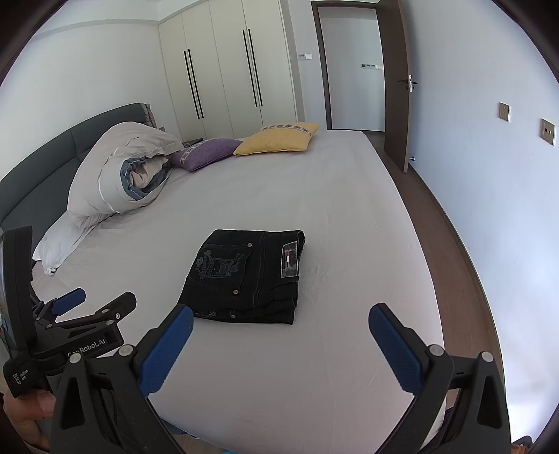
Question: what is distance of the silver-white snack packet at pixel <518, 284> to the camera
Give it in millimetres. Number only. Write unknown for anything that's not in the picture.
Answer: unknown

Question: Please tell me whether the brown door at pixel <402, 87> or the point at <137, 212> is farther from the camera. Write unknown for anything that's not in the picture.
Answer: brown door at pixel <402, 87>

Question: Can you tell if the wide bed at pixel <314, 217> is more than 300mm away from the camera? Write unknown for anything that's not in the picture.
Answer: Yep.

Question: How long would a straight line from the point at <227, 399> to the point at <454, 231> be? Give it in millimetres. Number only.
Answer: 1720

